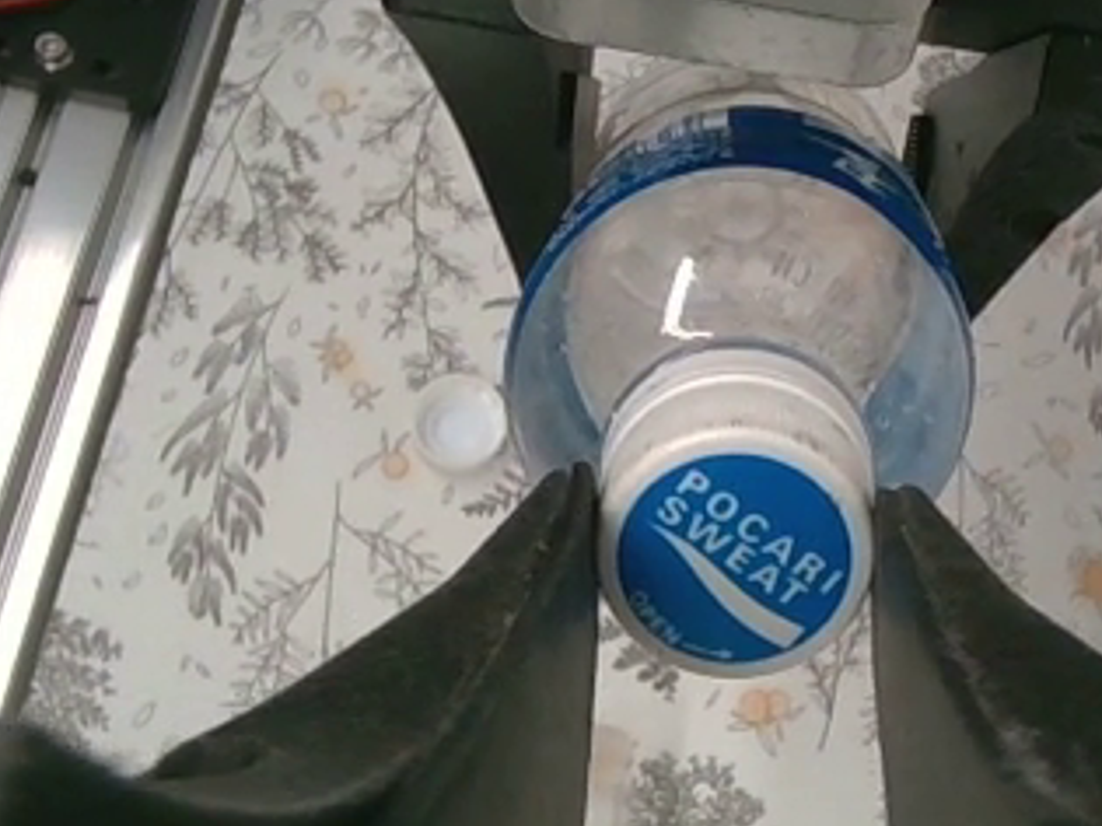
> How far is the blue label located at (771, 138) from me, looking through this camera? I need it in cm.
18.1 centimetres.
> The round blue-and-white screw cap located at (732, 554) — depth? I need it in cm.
14.0 centimetres.
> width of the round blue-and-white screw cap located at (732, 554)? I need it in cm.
2.7 centimetres.
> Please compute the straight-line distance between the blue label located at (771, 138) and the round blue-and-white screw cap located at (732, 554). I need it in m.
0.064 metres.
